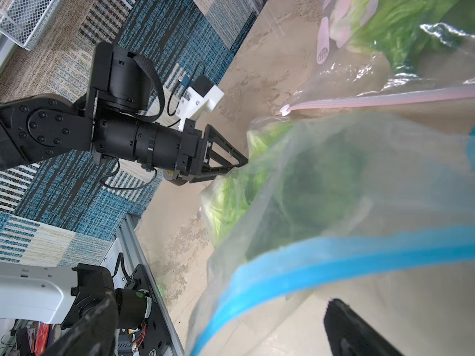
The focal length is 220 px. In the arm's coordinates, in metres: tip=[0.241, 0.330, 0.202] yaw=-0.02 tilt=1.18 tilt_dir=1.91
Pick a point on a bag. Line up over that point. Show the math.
Bag: at (402, 51)
Going straight down, the gripper lands at: (349, 330)
Offset right in the image ≈ 0.136 m
Offset up in the image ≈ 0.229 m
Image right, in the arm's axes = (cos(yaw), sin(yaw)) = (cos(-0.02), sin(-0.02)) = (1.000, -0.020)
Image up, in the arm's axes = (-sin(yaw), cos(yaw)) = (0.020, 1.000)
Move = offset right × image right + offset up × image up = 0.136 × (1.000, -0.020) + 0.229 × (0.020, 1.000) = (0.141, 0.226) m
Target = tip + move = (0.241, 0.330) + (0.141, 0.226) = (0.382, 0.556) m
Length of the move = √(0.141² + 0.226²) = 0.266 m
Already lined up (within 0.02 m)? 0.266 ≥ 0.02, so no
